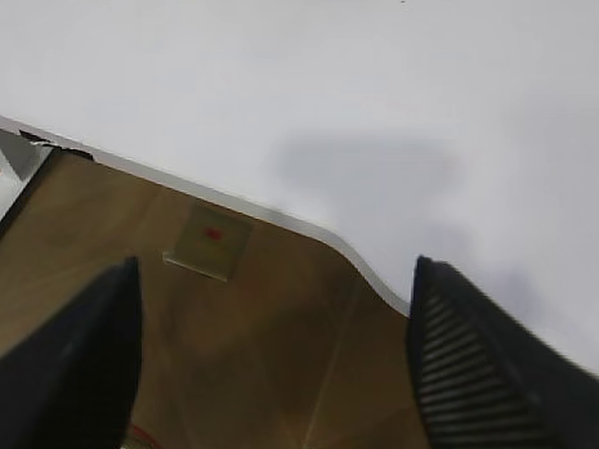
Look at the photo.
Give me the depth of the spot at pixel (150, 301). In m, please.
Estimated at 1.150 meters.
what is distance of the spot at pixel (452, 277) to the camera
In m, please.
Estimated at 0.111 meters.
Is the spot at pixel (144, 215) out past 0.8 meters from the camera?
Yes
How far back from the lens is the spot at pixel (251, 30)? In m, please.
0.397 meters or so.
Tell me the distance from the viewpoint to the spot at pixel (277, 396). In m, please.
1.077 meters, roughly.
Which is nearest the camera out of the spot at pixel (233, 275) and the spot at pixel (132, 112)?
Closer: the spot at pixel (132, 112)
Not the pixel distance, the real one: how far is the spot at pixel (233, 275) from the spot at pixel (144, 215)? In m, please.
Somewhere around 0.221 meters.
